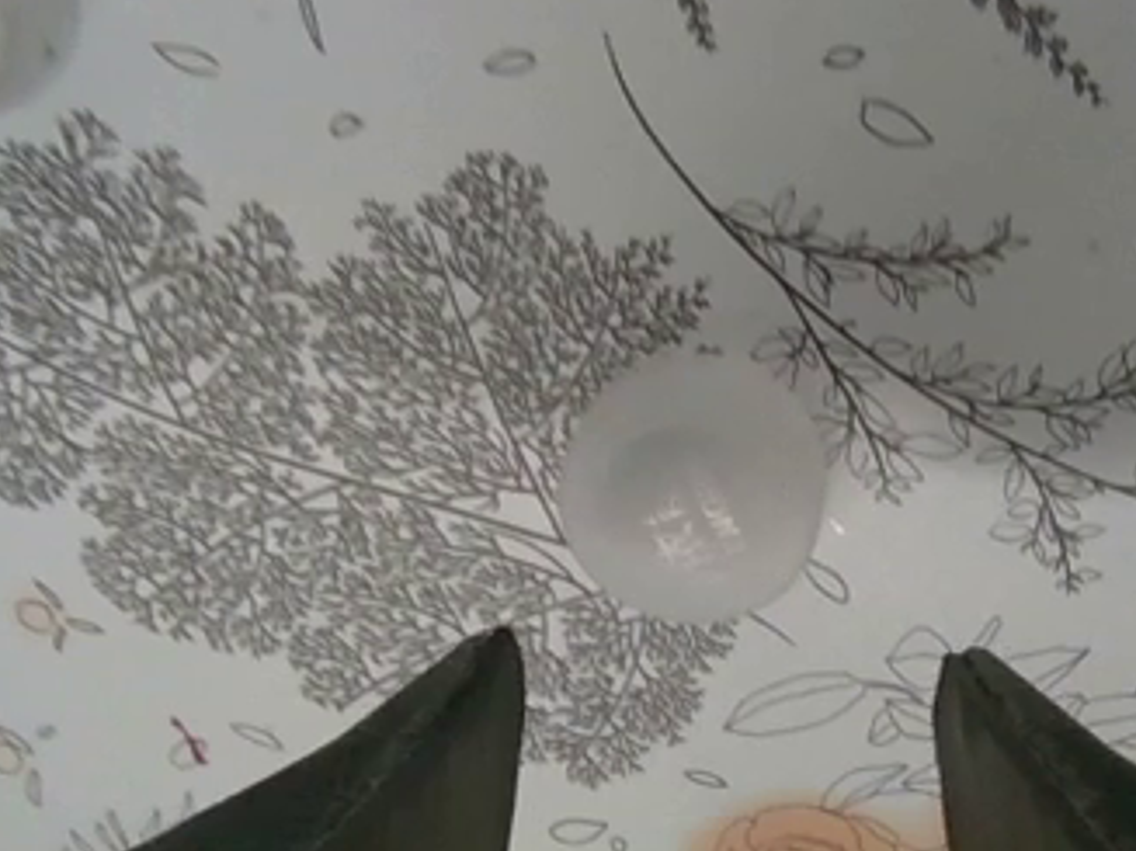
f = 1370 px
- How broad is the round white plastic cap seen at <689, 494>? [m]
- approximately 0.033 meters
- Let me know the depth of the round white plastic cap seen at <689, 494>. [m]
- approximately 0.176 meters
